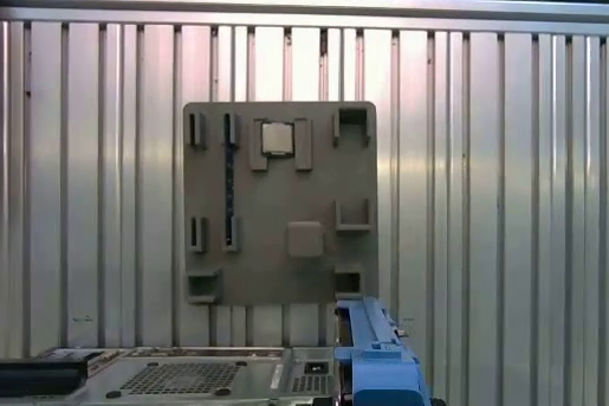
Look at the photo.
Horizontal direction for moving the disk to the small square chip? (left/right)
left
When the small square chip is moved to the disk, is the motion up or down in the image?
down
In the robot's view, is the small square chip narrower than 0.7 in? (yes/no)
no
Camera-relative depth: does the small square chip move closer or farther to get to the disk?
closer
